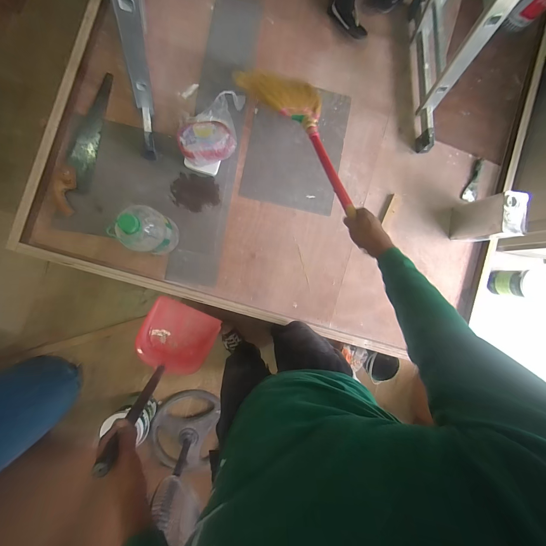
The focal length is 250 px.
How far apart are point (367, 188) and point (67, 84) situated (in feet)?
4.131

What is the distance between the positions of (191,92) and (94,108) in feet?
1.255

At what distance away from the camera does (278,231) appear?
1.072m

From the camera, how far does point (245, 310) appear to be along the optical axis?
101.6 centimetres

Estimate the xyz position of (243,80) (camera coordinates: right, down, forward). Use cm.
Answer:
(-10.5, -69.8, 90.6)

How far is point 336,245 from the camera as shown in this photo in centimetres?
109.7

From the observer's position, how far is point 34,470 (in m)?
1.041

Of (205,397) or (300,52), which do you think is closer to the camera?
(300,52)

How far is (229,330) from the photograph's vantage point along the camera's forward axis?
1.418 m

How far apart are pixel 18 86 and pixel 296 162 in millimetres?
1527

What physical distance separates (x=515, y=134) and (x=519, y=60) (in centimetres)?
35.7

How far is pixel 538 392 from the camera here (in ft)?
0.817

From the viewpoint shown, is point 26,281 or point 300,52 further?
point 26,281

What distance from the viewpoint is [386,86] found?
1.107m

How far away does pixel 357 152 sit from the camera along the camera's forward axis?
1.098 metres

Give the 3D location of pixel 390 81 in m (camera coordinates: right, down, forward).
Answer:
(0.526, -0.860, 1.117)

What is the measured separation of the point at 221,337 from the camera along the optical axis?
139.6cm

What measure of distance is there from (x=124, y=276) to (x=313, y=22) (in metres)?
1.386

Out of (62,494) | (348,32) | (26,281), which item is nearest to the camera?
(62,494)

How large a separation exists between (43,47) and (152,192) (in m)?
1.225

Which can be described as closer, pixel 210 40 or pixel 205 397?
pixel 210 40

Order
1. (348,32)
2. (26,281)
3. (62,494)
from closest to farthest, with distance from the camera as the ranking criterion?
(62,494), (348,32), (26,281)

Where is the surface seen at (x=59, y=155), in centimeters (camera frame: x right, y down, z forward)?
(-80.2, -44.5, 95.7)
